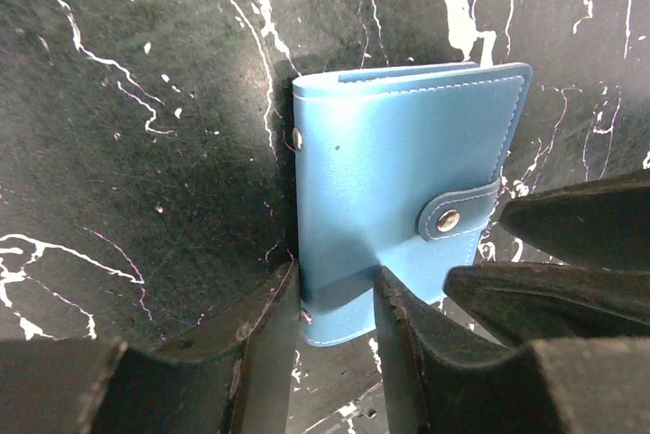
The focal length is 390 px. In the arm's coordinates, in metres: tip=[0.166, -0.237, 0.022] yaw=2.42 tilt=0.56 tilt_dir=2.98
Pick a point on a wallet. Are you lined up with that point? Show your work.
Wallet: at (404, 131)
Going straight down, the gripper lands at: (334, 267)
Offset right in the picture ~ 0.018 m
Offset up in the picture ~ 0.056 m
Picture right, in the arm's axes = (cos(yaw), sin(yaw)) = (cos(2.42), sin(2.42)) = (-0.751, 0.661)
Picture up, in the arm's axes = (-sin(yaw), cos(yaw)) = (-0.661, -0.751)
Move = offset right * picture right + offset up * picture up = 0.018 * (-0.751, 0.661) + 0.056 * (-0.661, -0.751) = (-0.051, -0.030) m
Goal = tip + move = (0.166, -0.237) + (-0.051, -0.030) = (0.115, -0.267) m
Length of the move = sqrt((-0.051)**2 + (-0.030)**2) = 0.059 m
Lined up (within 0.02 m)? 0.059 >= 0.02, so no
